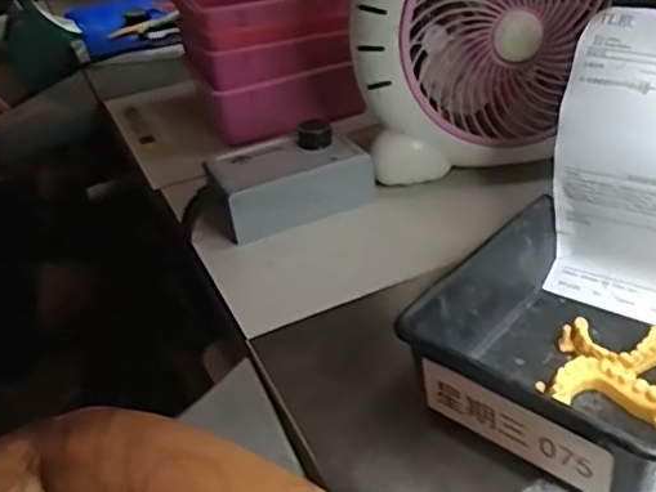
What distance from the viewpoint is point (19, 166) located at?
35.20 inches

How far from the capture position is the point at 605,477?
0.36 meters

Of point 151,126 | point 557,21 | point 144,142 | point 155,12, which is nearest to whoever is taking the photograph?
point 557,21

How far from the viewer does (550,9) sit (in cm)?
60.3

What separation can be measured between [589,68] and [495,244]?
126 mm

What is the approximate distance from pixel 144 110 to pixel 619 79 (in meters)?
0.61

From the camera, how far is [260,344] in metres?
0.52

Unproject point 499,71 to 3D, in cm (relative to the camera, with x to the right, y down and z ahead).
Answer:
(14.7, -15.0, 62.8)

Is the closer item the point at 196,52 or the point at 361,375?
the point at 361,375

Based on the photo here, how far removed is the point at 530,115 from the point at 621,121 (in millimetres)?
215

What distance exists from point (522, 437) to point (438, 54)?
0.35 m

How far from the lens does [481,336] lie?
471 millimetres

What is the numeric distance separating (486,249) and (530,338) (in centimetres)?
6.9

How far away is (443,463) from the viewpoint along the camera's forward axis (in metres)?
0.41

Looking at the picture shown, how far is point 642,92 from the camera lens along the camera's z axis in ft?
1.43

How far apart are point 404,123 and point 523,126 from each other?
11.5cm

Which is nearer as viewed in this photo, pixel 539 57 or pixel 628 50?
pixel 628 50

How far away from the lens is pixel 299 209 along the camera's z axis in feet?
2.06

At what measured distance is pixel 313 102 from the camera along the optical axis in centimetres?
78.8

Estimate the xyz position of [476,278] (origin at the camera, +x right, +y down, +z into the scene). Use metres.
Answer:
(0.093, 0.021, 0.457)

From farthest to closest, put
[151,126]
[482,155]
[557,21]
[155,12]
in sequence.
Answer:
1. [155,12]
2. [151,126]
3. [482,155]
4. [557,21]

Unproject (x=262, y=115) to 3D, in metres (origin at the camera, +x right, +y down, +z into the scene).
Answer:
(-0.068, -0.135, 0.766)

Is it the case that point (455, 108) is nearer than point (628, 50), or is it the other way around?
point (628, 50)
